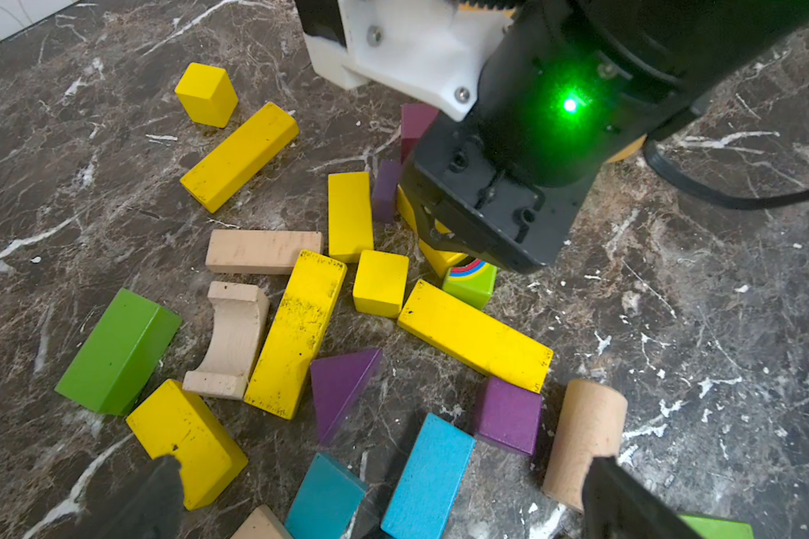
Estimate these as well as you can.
Question: What's the vertical misalignment between the gripper heading and the cubes, seen in the wrist cam? In meters, please.
Answer: 0.050 m up

Question: how far is the hand from the long bars at the finger tips
In meters, please.
Answer: 0.158 m

Question: how far in front of the tool tip is the yellow building blocks, along the approach
In meters, please.
Answer: 0.129 m

Question: Is it a move to the right to line the TCP up with the yellow building blocks?
Answer: no

Question: Give the depth of the cubes relative to the camera. In meters, please.
Answer: 0.300 m

